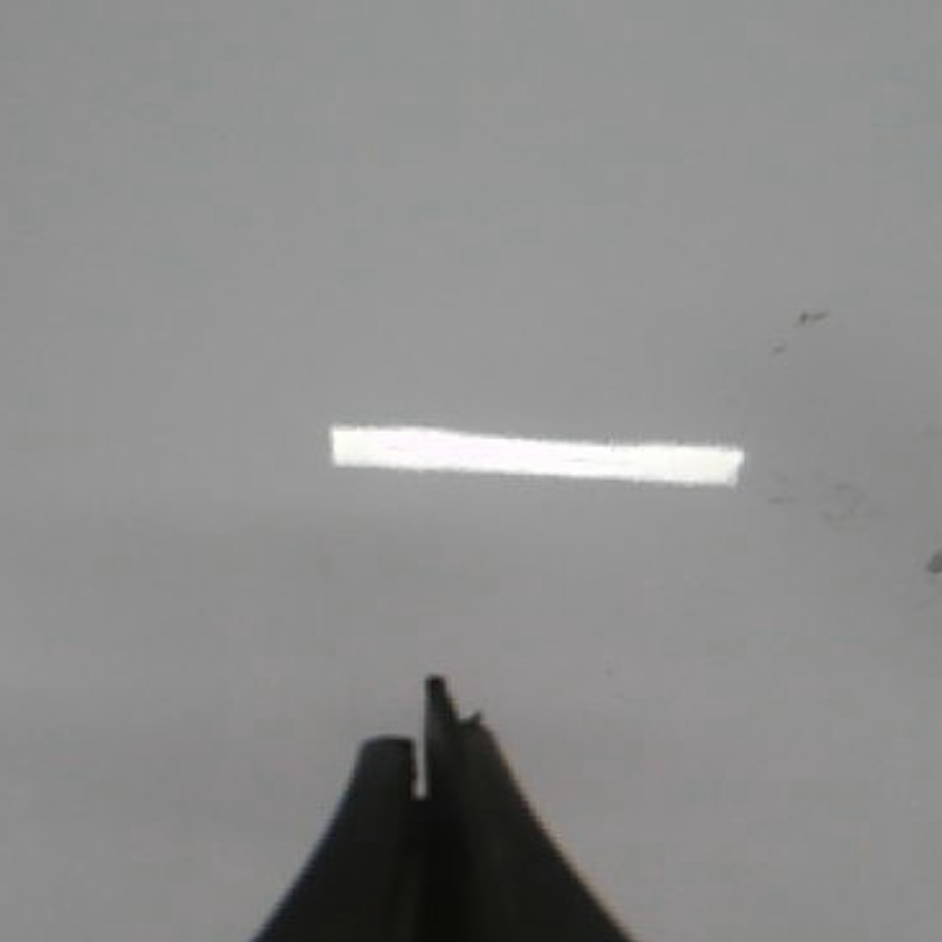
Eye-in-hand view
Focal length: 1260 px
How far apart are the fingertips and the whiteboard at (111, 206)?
320 mm.
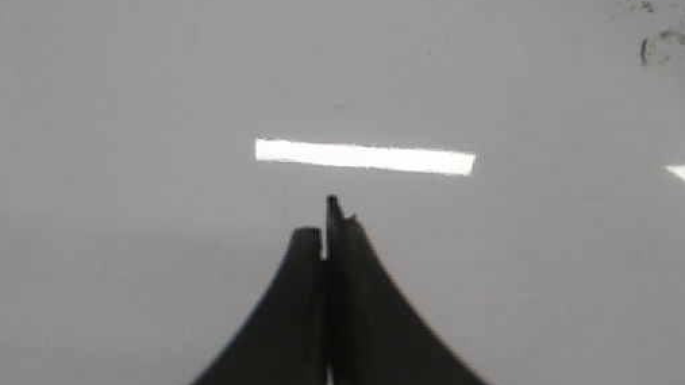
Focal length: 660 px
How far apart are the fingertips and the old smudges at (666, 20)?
299 mm.
